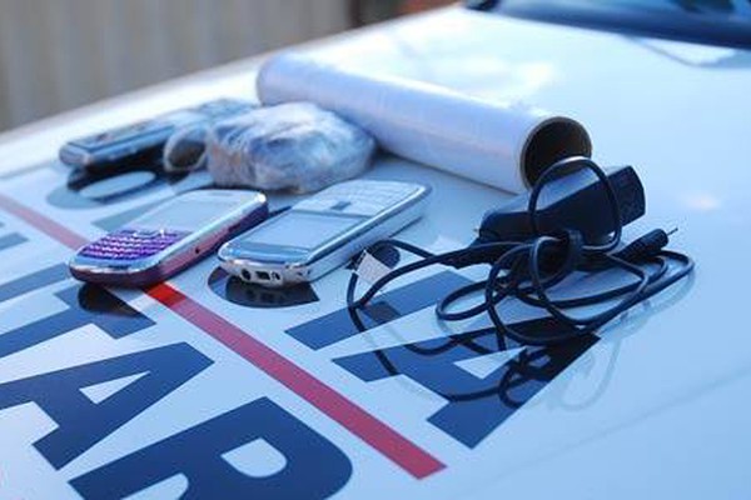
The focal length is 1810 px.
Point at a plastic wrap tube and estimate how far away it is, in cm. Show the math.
Location: (432, 120)
Edges: (259, 73), (587, 155)
Apparent span = sqrt((587 - 259)^2 + (155 - 73)^2) = 338 px
Physical span: about 18.1 cm
Depth = focal length * physical span / apparent span = 1810 * 18.1 / 338 = 96.9 cm
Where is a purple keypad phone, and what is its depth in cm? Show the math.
Location: (169, 238)
Edges: (74, 275), (264, 198)
Apparent span = sqrt((264 - 74)^2 + (275 - 198)^2) = 205 px
Physical span: about 10.2 cm
Depth = focal length * physical span / apparent span = 1810 * 10.2 / 205 = 90.1 cm
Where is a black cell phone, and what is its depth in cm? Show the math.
Location: (144, 136)
Edges: (64, 161), (252, 104)
Apparent span = sqrt((252 - 64)^2 + (161 - 104)^2) = 196 px
Physical span: about 11.5 cm
Depth = focal length * physical span / apparent span = 1810 * 11.5 / 196 = 106.2 cm
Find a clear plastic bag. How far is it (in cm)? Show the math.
Location: (287, 149)
Edges: (208, 151), (374, 146)
Apparent span = sqrt((374 - 208)^2 + (151 - 146)^2) = 166 px
Physical span: about 9.0 cm
Depth = focal length * physical span / apparent span = 1810 * 9.0 / 166 = 98.1 cm
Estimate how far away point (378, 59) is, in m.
1.18
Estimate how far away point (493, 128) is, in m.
0.93
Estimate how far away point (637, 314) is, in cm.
79.7
